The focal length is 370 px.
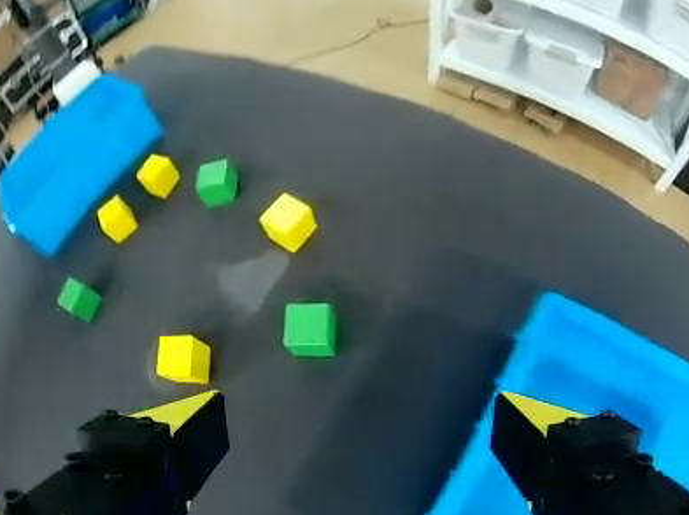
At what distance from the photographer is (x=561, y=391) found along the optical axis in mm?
211

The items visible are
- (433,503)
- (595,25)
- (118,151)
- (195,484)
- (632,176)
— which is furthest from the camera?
(632,176)

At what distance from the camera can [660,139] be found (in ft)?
3.23

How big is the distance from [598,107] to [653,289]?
1257 mm

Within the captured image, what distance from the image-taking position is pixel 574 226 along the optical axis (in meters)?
0.27

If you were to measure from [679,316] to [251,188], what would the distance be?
1.348 ft

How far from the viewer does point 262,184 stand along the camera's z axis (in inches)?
13.48

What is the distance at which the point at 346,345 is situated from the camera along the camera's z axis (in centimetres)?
25.7

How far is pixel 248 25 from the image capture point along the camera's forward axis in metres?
2.01

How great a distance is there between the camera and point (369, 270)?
28.3cm

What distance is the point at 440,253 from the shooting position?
0.922 feet

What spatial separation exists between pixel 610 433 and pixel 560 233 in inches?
9.80

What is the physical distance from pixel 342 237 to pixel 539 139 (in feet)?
4.16

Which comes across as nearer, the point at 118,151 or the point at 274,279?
the point at 274,279

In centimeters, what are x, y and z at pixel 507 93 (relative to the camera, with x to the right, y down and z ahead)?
(65.1, -67.9, 130.5)

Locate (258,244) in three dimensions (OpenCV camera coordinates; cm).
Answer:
(-7.3, -1.1, 31.0)

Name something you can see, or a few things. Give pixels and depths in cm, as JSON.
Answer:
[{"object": "green cube", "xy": [309, 328], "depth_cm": 23.6}, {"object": "yellow cube", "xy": [181, 358], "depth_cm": 23.7}]

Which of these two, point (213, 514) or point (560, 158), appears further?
point (560, 158)
